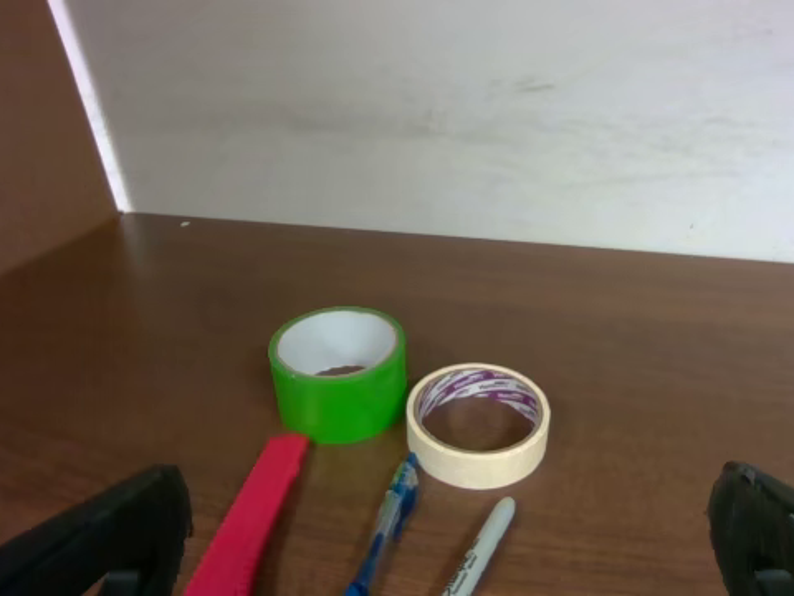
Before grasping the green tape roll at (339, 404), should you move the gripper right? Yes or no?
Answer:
no
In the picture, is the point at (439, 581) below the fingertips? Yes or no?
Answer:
yes
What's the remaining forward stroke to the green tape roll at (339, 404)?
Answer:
0.194 m
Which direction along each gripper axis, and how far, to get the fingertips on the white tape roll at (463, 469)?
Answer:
right 0.006 m, down 0.149 m, forward 0.161 m
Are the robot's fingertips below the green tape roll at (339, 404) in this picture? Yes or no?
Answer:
yes
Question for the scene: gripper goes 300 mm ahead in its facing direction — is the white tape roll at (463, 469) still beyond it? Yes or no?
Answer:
no
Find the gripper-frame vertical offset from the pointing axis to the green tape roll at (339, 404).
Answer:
down 0.129 m
